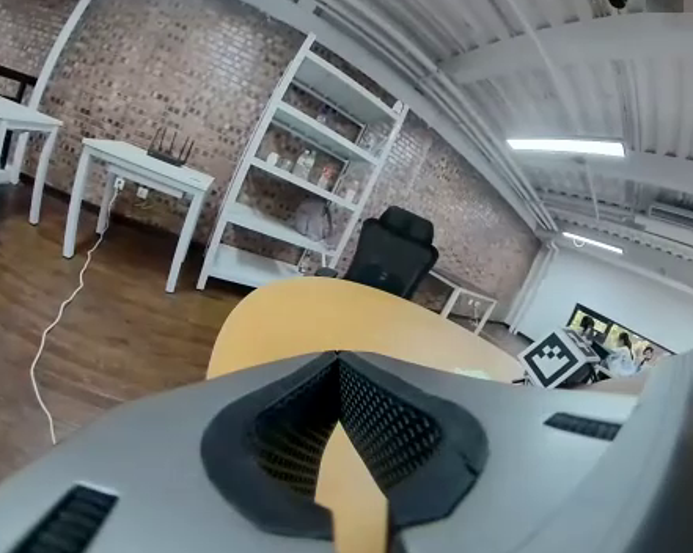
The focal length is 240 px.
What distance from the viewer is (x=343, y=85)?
138.4 cm

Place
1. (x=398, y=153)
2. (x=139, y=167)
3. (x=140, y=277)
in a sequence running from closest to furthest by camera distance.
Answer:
(x=139, y=167)
(x=140, y=277)
(x=398, y=153)

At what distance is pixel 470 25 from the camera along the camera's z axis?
119.7 centimetres

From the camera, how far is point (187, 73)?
128.1 cm

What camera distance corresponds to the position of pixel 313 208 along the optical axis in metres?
1.81

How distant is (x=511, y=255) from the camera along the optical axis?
14.589 feet

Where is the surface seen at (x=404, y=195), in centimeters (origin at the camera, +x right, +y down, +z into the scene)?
(70.0, -94.6, 267.4)

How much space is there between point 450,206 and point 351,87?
89.05 inches

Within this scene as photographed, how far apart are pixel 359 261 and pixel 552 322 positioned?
552.0 cm

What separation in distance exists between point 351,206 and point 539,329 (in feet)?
18.12

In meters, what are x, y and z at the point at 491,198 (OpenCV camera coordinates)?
(2.394, -1.197, 3.437)

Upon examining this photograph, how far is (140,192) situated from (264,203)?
1124mm

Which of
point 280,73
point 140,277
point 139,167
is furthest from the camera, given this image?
point 280,73

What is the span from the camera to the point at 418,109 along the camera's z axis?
2.21 meters

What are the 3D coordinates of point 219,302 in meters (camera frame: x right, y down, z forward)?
(-0.868, 0.201, 1.541)

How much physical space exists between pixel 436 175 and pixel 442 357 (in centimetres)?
275.0

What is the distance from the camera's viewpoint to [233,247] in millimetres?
2094

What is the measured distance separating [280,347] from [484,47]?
8.747 feet

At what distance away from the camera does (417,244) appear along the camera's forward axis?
1386mm

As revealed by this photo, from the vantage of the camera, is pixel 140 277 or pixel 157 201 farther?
pixel 157 201

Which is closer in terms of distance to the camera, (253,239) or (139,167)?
(139,167)

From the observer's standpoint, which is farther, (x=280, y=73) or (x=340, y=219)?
(x=340, y=219)

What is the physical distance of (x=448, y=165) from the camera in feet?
9.10
